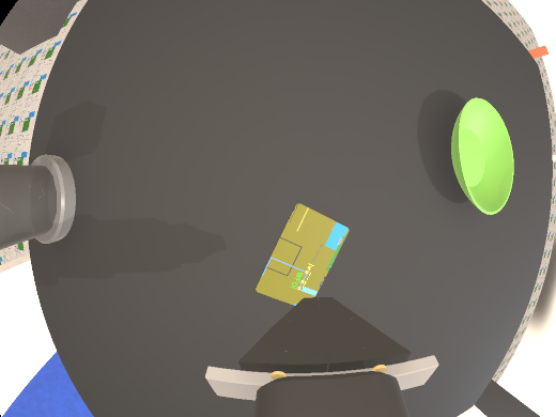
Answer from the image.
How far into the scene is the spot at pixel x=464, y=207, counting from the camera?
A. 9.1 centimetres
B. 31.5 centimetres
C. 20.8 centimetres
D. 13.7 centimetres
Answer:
C
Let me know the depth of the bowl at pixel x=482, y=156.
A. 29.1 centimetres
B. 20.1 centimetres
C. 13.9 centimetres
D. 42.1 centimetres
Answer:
B
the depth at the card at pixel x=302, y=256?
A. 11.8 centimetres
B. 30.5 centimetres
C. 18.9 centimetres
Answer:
C
